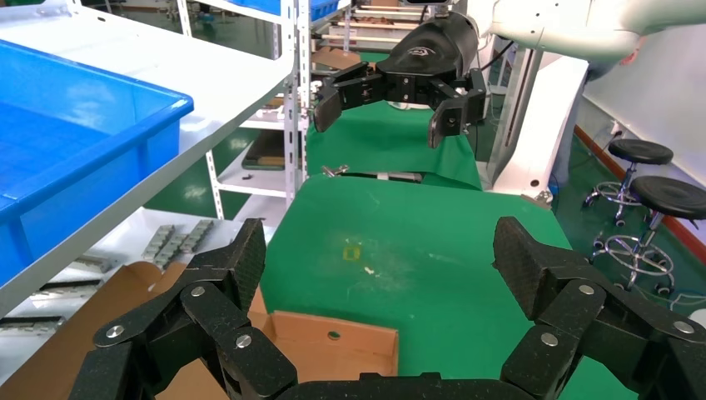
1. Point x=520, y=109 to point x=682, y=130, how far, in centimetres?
The distance is about 138.4 centimetres.
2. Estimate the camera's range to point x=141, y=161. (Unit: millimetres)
It's roughly 329 millimetres from the lens.
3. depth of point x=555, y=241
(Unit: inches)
Approximately 29.5 inches.
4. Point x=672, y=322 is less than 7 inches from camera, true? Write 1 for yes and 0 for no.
1
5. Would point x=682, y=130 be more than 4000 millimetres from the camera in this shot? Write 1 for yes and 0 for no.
0
